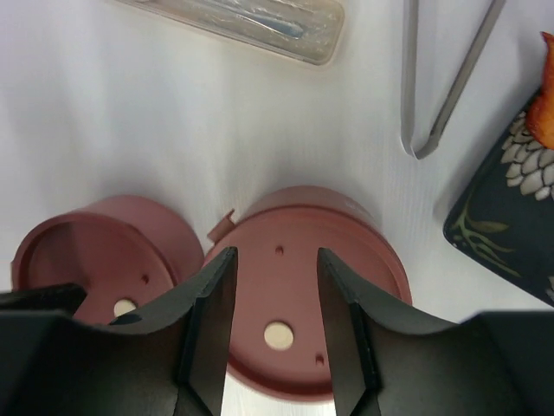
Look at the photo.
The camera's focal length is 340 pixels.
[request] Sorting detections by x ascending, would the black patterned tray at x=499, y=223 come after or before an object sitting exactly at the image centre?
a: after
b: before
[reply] a: after
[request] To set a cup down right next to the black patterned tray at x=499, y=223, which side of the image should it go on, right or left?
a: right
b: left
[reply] a: right
